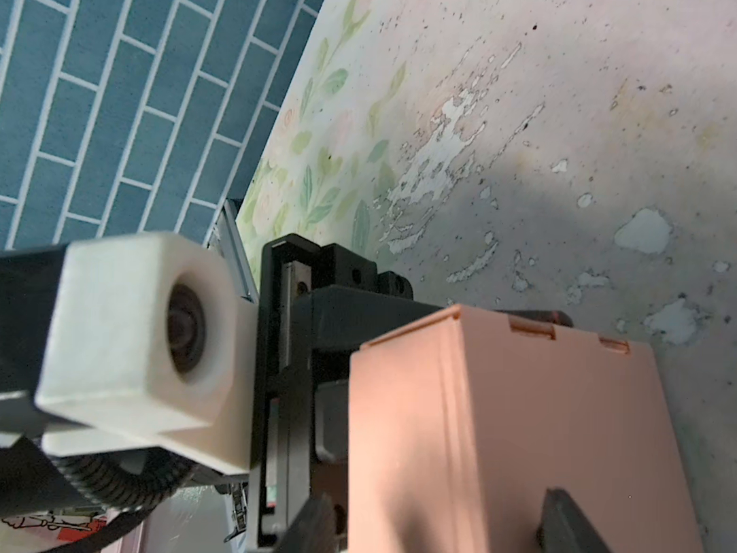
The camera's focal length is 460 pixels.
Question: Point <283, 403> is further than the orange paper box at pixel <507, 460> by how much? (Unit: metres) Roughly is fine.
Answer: 0.06

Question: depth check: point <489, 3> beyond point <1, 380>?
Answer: Yep.

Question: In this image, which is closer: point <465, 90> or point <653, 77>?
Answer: point <653, 77>

